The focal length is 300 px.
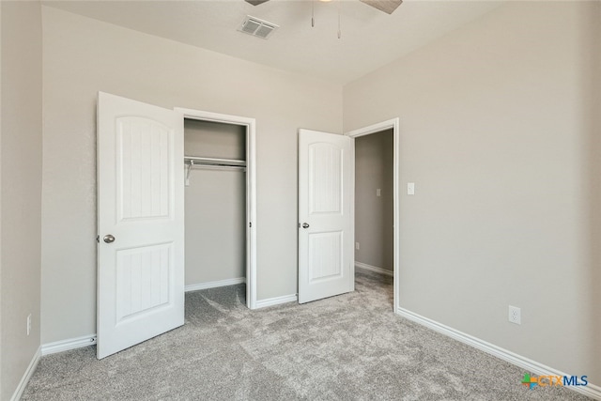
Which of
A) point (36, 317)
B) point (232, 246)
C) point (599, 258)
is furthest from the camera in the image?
point (232, 246)

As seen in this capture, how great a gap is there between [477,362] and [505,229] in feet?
3.30

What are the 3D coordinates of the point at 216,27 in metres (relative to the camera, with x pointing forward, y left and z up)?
(2.57, 0.73, 1.50)

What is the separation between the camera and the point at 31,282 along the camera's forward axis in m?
2.04

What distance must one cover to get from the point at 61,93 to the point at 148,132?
0.68m

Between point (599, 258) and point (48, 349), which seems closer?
point (599, 258)

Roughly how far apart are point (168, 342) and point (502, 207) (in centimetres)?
289

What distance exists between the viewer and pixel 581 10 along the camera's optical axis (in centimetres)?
187

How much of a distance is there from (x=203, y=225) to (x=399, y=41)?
313cm

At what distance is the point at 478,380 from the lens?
6.42ft

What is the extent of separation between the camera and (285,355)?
2260 millimetres

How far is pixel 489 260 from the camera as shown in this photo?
2.35 metres

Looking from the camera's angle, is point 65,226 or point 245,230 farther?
point 245,230

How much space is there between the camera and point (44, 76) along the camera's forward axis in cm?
228

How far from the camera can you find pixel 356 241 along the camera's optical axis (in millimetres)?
5223

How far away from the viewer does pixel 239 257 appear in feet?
13.9

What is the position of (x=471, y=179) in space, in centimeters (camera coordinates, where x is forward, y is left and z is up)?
(246, -142, 17)

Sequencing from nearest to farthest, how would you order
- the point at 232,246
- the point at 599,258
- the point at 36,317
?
the point at 599,258 < the point at 36,317 < the point at 232,246

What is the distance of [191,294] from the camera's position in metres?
3.72

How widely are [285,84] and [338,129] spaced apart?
2.94 feet

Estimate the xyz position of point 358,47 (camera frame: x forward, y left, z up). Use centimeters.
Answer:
(289, -57, 150)

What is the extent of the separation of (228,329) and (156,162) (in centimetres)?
163
